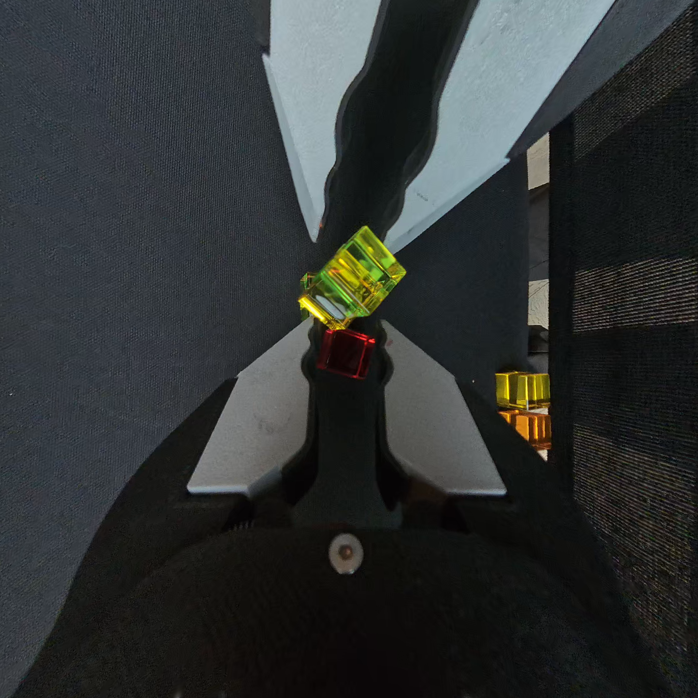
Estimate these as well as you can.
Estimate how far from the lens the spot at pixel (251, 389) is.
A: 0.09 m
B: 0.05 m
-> A
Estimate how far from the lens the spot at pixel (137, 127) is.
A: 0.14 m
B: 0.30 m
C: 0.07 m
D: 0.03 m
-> A
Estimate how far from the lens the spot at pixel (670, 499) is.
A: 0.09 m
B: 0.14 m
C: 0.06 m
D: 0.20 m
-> B
